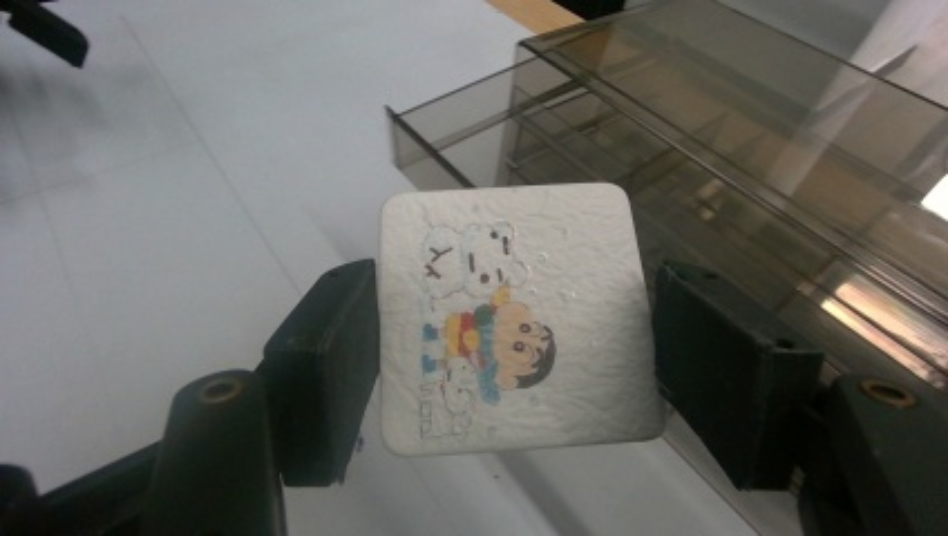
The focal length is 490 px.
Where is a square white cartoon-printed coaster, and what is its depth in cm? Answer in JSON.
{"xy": [517, 351], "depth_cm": 8.6}
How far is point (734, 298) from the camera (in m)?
0.076
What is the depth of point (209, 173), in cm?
30.1
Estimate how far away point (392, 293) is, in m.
0.091
